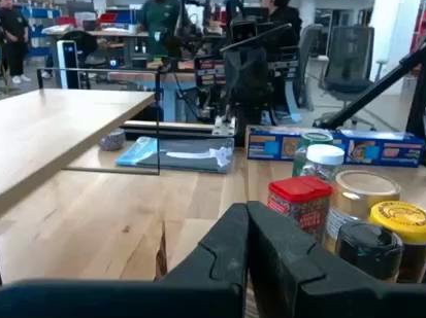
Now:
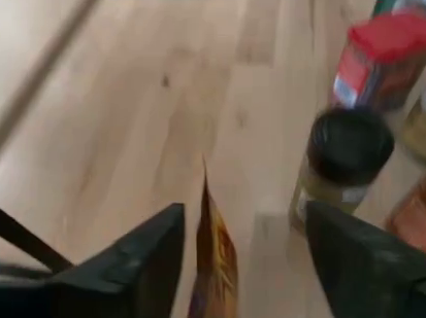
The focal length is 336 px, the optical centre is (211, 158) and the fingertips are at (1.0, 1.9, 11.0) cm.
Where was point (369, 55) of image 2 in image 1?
[285, 198]
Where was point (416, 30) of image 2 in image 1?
[315, 186]
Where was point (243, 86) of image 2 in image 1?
[193, 232]
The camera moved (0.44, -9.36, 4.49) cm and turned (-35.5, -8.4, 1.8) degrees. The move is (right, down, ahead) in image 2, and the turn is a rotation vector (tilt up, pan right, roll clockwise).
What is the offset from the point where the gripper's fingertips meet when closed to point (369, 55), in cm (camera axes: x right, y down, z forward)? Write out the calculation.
Same point in image 1: (285, 198)
Lens distortion: small
With the camera's turn undone = (285, 198) rotated by (35.5, 8.4, -1.8) degrees = (353, -34)
Shift in y = -34 - 55 = -89 px
Pixels from centre = -34 - 158 = -192 px
Depth = (focal length · move down - pixels from centre · move ahead) / shift = (336 · (-9.36) - (-192) · 4.49) / (-89) = (-3144.96 - (-862.08)) / (-89) = -2282.88 / (-89) = 25.7 cm
Right of the camera ≈ 12.2 cm
Down from the camera ≈ -8.0 cm
Offset = (right, down, depth) - fingertips = (12.2, -8.0, 25.7) - (1.0, 1.9, 11.0) = (11.2, -9.9, 14.7) cm
Between the fingers? no
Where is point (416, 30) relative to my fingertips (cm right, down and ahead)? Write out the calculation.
Same point in image 1: (315, 186)
Lens distortion: small
With the camera's turn undone = (315, 186) rotated by (35.5, 8.4, -1.8) degrees = (394, -54)
Shift in y = -54 - 30 = -84 px
Pixels from centre = -54 - 158 = -212 px
Depth = (focal length · move down - pixels from centre · move ahead) / shift = (336 · (-9.36) - (-212) · 4.49) / (-84) = (-3144.96 - (-951.88)) / (-84) = -2193.08 / (-84) = 26.1 cm
Right of the camera ≈ 16.1 cm
Down from the camera ≈ -10.1 cm
Offset = (right, down, depth) - fingertips = (16.1, -10.1, 26.1) - (1.0, 1.9, 11.0) = (15.1, -12.0, 15.1) cm
Between the fingers? no
